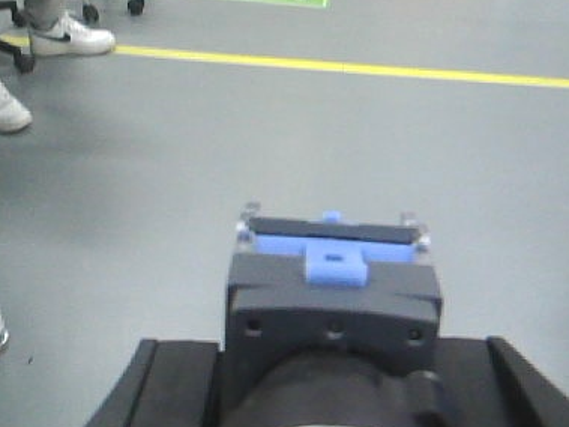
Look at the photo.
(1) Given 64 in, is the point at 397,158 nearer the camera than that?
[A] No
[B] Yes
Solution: [A]
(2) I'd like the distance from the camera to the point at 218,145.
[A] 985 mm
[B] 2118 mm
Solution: [B]
